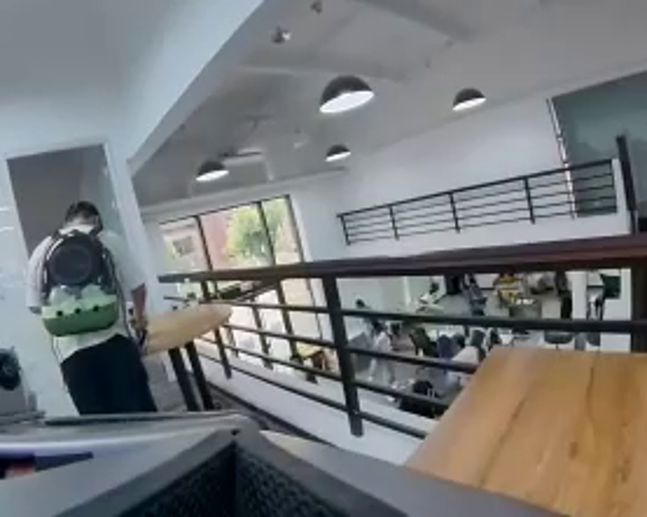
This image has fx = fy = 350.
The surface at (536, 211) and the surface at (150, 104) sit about 19.2 feet from each other.
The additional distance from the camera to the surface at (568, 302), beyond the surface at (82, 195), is 11.8 feet.
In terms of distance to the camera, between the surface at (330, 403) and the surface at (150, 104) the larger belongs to the surface at (150, 104).
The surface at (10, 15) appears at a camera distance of 5.7 feet.
